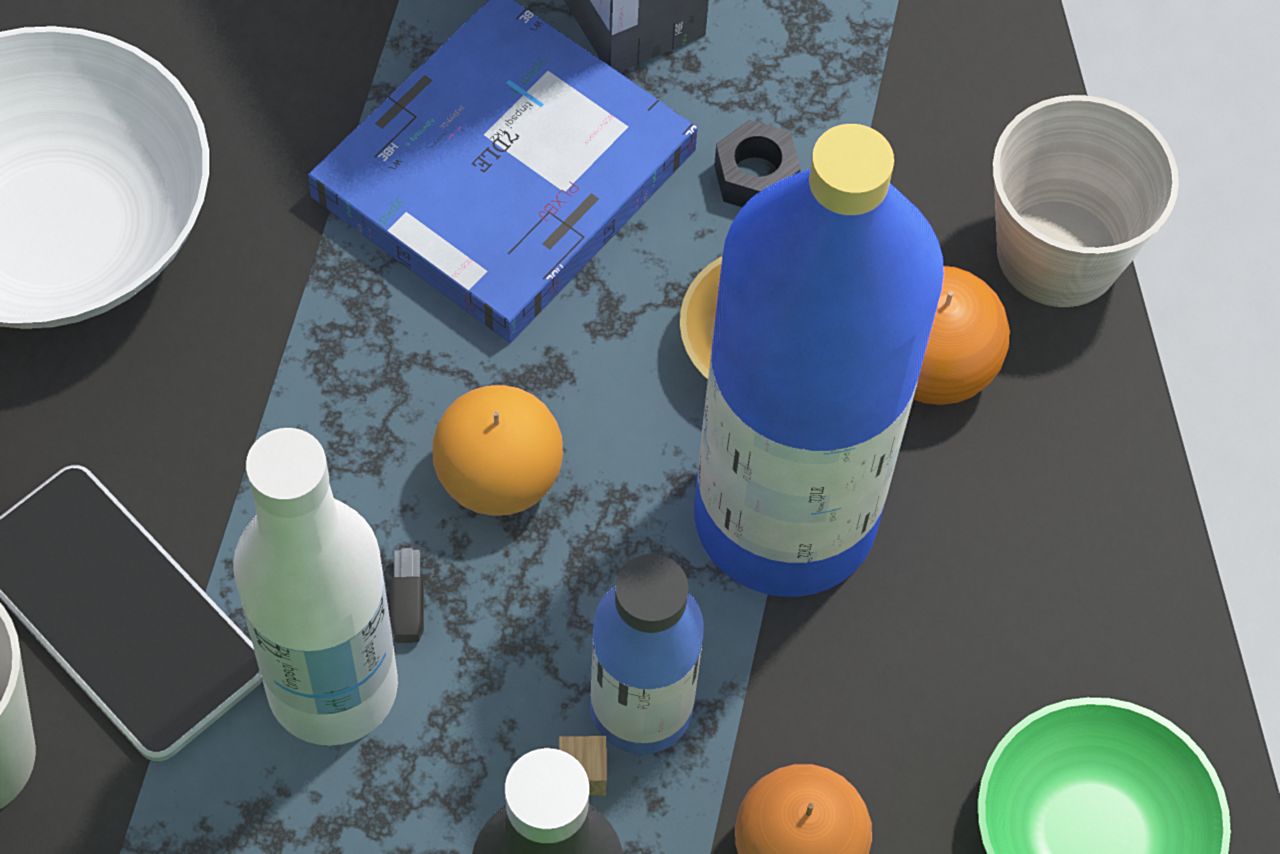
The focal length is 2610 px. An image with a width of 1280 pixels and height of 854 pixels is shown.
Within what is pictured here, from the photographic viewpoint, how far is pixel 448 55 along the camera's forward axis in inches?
52.18

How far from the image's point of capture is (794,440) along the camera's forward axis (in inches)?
42.41

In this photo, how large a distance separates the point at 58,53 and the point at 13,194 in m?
0.074

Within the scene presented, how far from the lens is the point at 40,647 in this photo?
120.0 cm

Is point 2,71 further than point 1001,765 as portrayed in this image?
Yes

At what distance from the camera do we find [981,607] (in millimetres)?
1223

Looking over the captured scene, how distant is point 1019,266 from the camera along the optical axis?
4.177 ft

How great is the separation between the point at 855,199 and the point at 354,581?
10.28 inches

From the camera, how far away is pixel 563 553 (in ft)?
4.029

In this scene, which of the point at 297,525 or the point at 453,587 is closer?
the point at 297,525

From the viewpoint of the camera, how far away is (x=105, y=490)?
122.7cm

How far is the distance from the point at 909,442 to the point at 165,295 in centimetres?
37.2

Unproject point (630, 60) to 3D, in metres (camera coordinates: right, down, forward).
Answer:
(-0.005, -0.189, 1.346)

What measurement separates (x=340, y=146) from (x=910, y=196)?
0.288 m

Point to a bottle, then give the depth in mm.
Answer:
(646, 656), 1090 mm

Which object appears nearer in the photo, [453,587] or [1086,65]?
[453,587]

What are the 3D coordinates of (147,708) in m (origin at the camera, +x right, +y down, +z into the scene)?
(-0.222, 0.127, 1.179)

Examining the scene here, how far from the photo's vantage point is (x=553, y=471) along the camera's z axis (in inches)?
47.60
